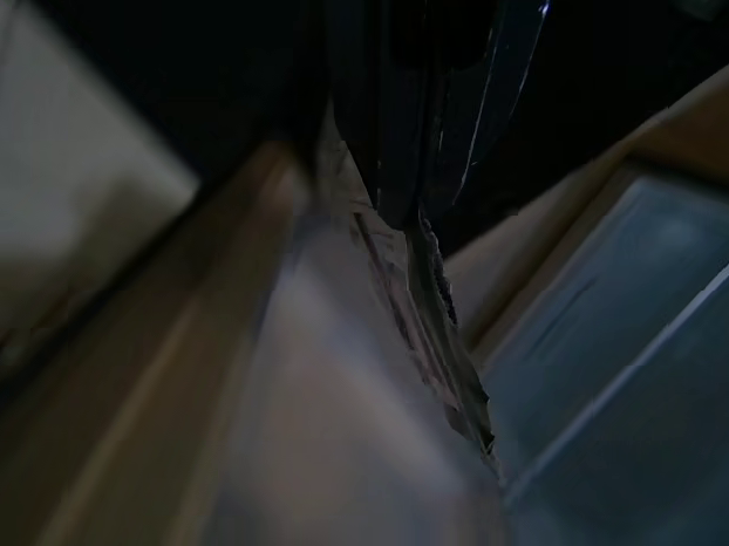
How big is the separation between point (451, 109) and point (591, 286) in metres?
0.734

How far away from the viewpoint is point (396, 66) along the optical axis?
65mm

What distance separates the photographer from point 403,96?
68 mm

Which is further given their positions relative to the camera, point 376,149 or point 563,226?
point 563,226

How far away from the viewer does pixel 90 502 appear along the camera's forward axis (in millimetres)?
125

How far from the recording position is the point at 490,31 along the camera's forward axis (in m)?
0.063

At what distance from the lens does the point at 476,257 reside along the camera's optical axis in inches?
32.34

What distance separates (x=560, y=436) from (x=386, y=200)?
618 millimetres

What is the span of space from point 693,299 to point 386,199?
23.22 inches

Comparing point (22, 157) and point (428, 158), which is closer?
point (428, 158)

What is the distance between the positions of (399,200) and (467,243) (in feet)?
2.434

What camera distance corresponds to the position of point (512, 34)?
0.210 ft

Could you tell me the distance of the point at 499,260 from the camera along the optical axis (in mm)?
826

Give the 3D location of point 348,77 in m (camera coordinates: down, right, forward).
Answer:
(-0.029, -0.002, 0.070)

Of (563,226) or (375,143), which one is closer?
(375,143)

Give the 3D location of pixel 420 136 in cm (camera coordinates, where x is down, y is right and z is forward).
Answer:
(-2.1, 0.9, 7.4)

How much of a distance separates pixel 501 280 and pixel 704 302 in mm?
340

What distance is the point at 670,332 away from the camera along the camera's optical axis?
1.825 ft

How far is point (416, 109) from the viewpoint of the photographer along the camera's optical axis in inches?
2.74

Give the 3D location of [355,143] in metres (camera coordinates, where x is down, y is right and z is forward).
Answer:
(-0.022, -0.002, 0.079)

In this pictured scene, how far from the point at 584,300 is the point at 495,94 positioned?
0.728 metres

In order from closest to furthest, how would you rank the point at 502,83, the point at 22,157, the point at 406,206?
the point at 502,83 < the point at 406,206 < the point at 22,157

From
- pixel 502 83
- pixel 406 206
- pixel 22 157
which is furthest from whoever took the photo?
pixel 22 157
